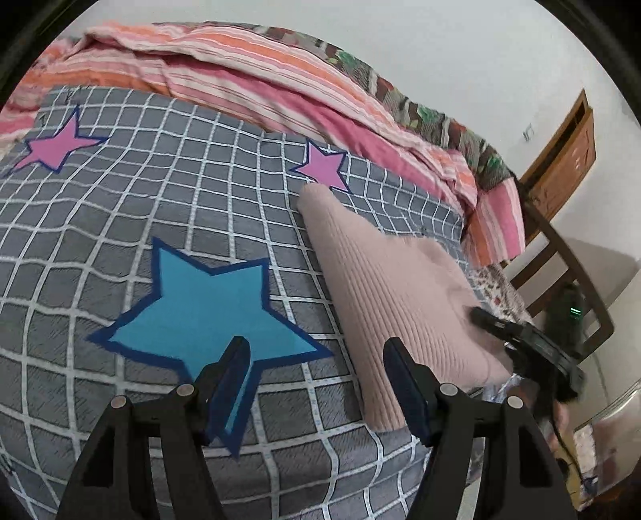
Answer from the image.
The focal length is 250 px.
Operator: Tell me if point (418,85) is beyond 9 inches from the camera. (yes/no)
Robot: yes
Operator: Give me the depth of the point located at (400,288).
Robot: The camera is 8.5 inches from the point located at (400,288).
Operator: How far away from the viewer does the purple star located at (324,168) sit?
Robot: Approximately 16.1 inches.
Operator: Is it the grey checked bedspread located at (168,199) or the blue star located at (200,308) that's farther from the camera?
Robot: The grey checked bedspread sits farther back.
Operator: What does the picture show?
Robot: A wide-angle view of a bed with a grey checked, star-decorated cover, a pink ribbed knit item and striped fabric on it, with black gripper fingers in front and a wooden chair beside it.
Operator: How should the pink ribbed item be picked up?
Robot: Pinch a fold of the fabric and lift gently.
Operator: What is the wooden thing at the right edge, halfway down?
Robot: It looks like the curved, slatted back of a brown wooden chair.
